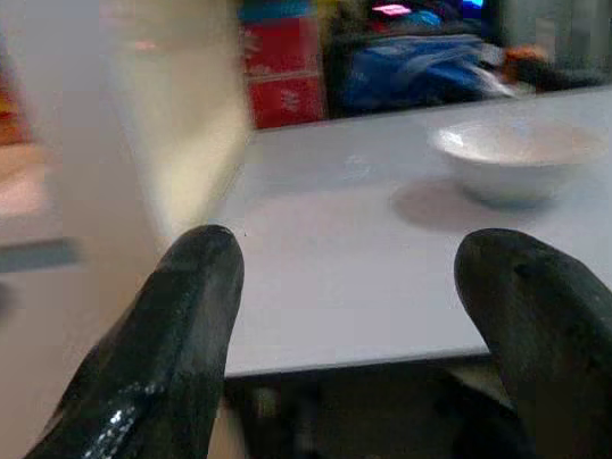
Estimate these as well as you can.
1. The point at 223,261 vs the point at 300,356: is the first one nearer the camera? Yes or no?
Yes
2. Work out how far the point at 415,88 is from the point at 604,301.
They're about 0.933 m apart.
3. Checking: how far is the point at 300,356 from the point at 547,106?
They're about 0.766 m apart.
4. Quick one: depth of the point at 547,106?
That's 0.836 m.
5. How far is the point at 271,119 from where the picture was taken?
Maybe 0.939 m.
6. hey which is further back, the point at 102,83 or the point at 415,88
The point at 415,88 is further away.
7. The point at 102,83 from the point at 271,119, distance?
approx 0.575 m
